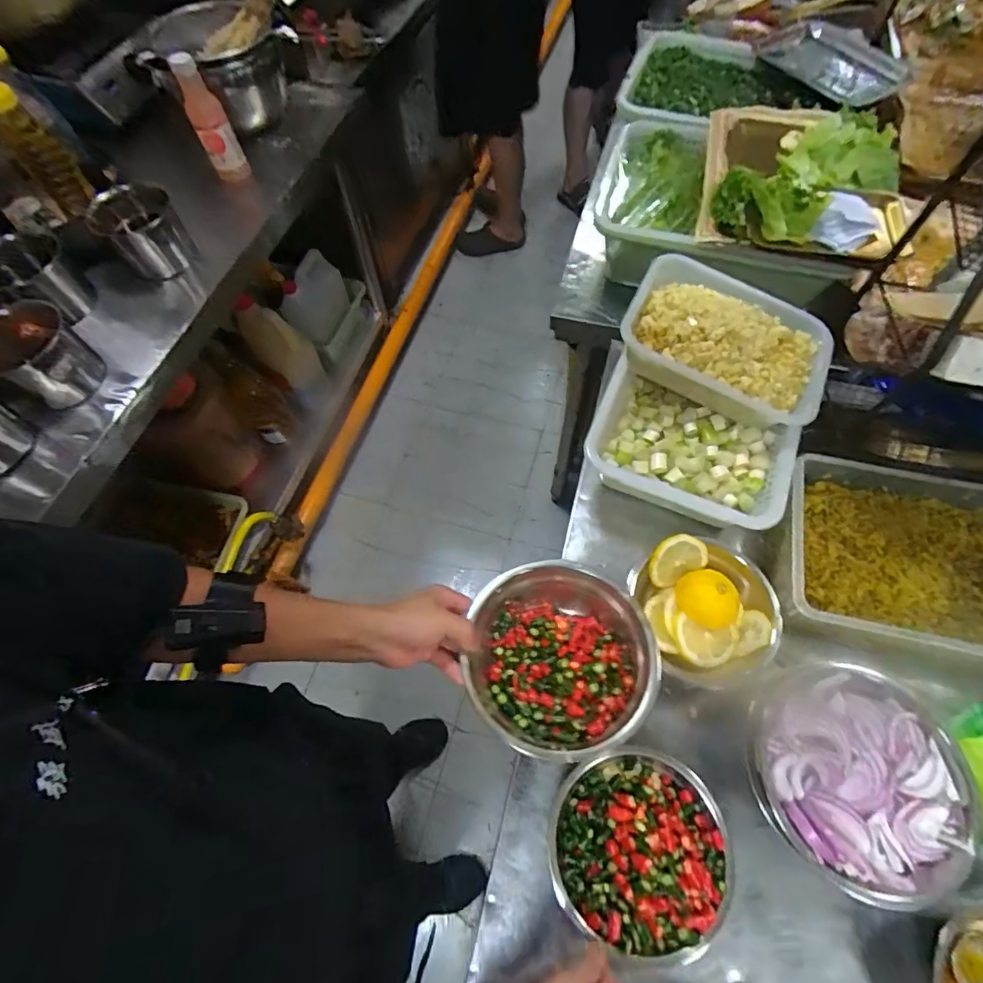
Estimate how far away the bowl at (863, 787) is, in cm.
49.0
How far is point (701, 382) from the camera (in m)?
0.60
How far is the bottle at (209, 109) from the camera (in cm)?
88.2
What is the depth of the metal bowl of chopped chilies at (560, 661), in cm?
52.1
